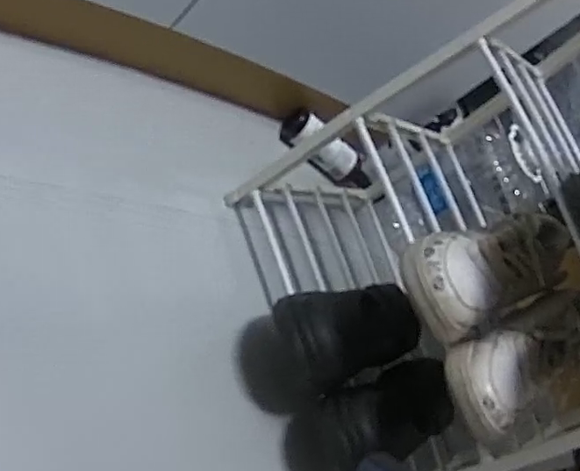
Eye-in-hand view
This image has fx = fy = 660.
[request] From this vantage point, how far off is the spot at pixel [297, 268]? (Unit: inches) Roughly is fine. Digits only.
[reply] 34
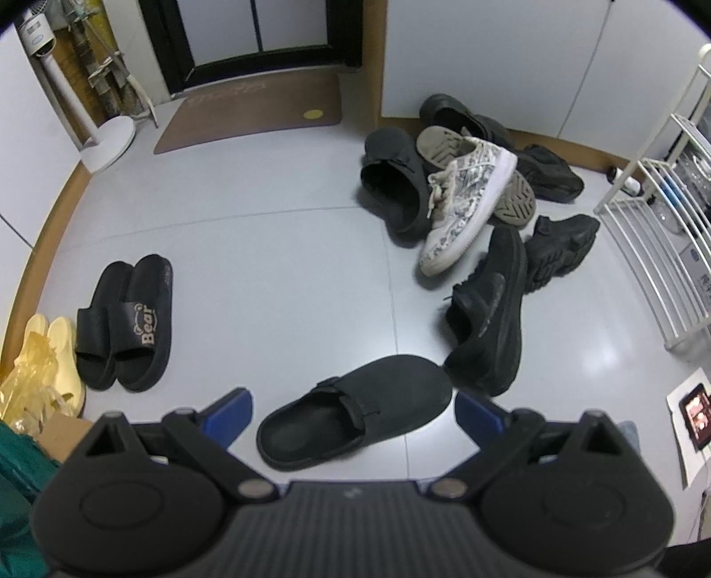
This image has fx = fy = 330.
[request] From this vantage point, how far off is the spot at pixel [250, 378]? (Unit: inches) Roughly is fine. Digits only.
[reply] 20
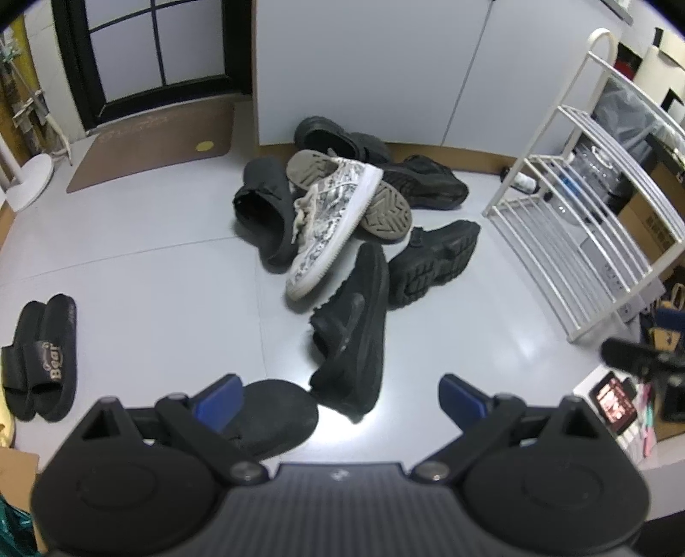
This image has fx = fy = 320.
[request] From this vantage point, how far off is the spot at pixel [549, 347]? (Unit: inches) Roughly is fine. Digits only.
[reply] 24
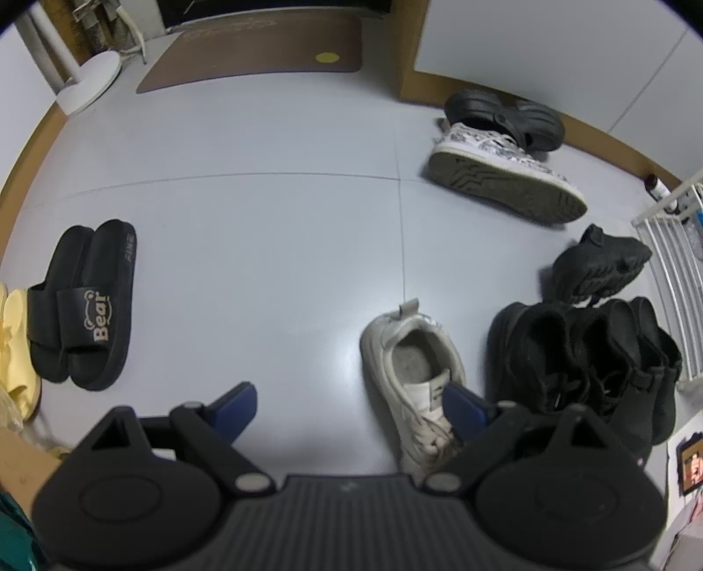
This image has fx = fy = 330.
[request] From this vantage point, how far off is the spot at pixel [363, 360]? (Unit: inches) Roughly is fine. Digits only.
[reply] 16
